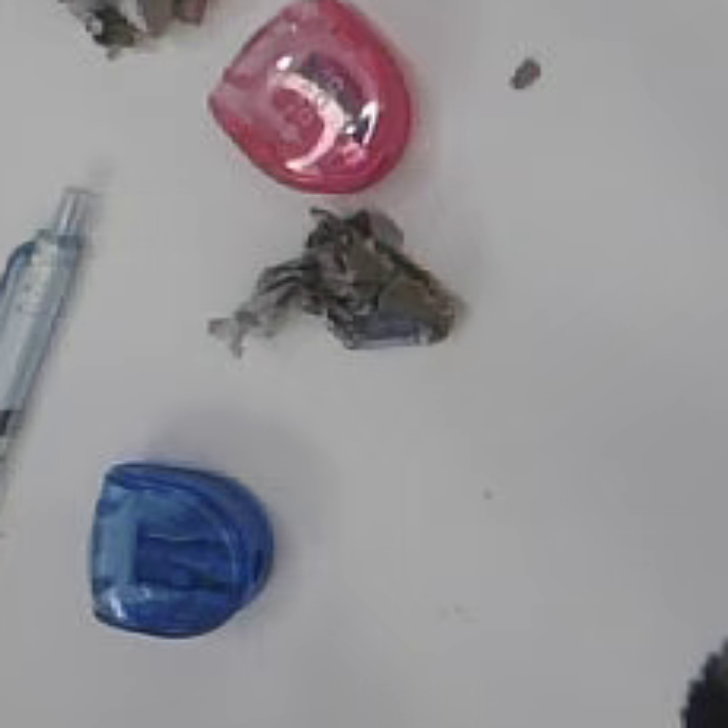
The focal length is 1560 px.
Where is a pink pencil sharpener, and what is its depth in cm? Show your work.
Location: (316, 96)
Opposite edges: (254, 34), (389, 169)
Span in pixels = √((389 − 254)² + (169 − 34)²) = 191 px
Physical span ≈ 4.2 cm
Distance from the camera = focal length × physical span / span in pixels = 1560 × 4.2 / 191 = 34.3 cm
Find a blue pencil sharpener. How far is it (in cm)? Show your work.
Location: (182, 535)
Opposite edges: (94, 539), (269, 568)
Span in pixels = √((269 − 94)² + (568 − 539)²) = 177 px
Physical span ≈ 4.0 cm
Distance from the camera = focal length × physical span / span in pixels = 1560 × 4.0 / 177 = 35.3 cm
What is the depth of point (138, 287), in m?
0.362
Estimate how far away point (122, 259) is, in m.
0.362
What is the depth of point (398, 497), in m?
0.350
